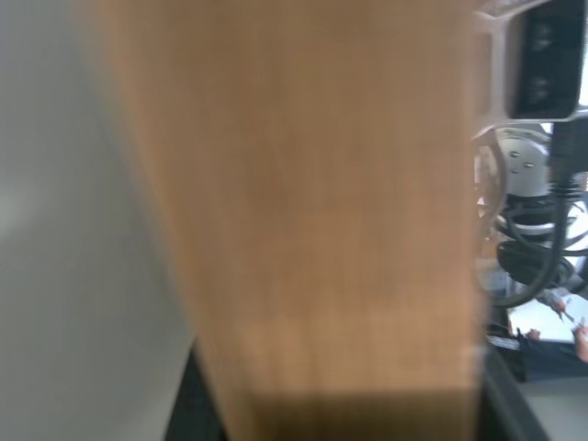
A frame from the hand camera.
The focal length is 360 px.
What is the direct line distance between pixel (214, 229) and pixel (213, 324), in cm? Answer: ~1.9 centimeters
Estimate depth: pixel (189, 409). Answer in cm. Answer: ~7.0 centimeters
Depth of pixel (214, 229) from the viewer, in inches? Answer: ~2.5 inches
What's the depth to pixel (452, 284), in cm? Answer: ~6.4 centimeters
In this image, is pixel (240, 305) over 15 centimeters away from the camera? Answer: no
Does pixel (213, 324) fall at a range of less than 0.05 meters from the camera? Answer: no
